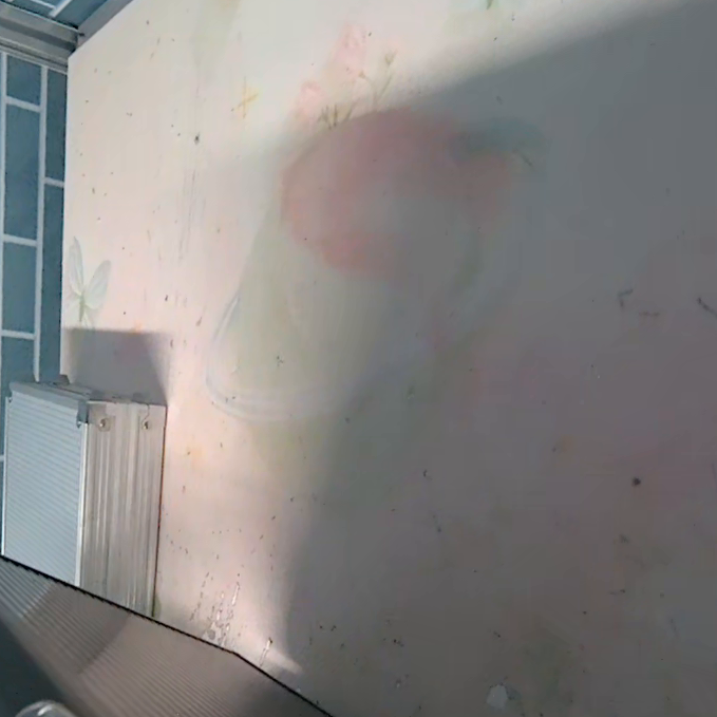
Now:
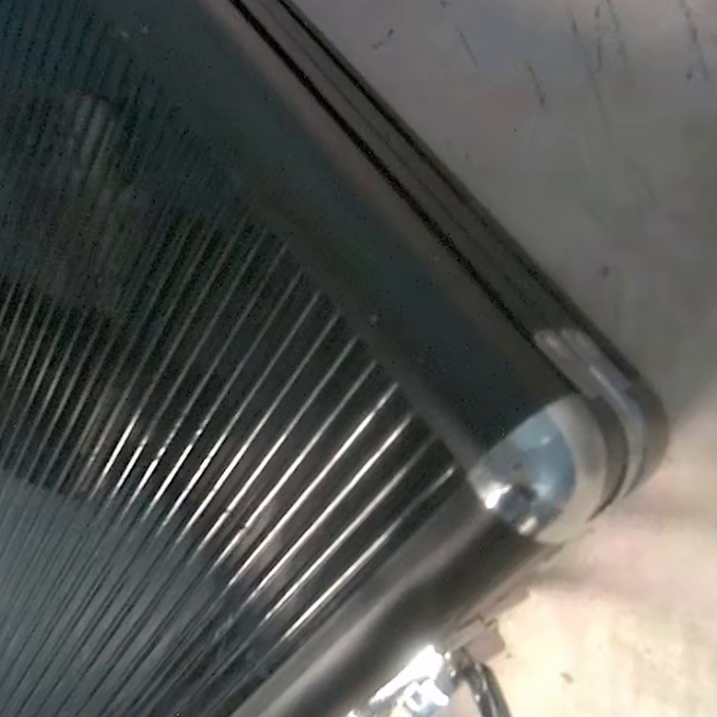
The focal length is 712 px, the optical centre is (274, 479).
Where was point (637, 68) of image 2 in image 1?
out of view
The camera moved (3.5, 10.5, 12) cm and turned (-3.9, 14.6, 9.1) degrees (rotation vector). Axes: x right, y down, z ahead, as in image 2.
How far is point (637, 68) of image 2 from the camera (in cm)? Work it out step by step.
In image 1: out of view, so can't triangulate
Depth ≈ 14.3 cm
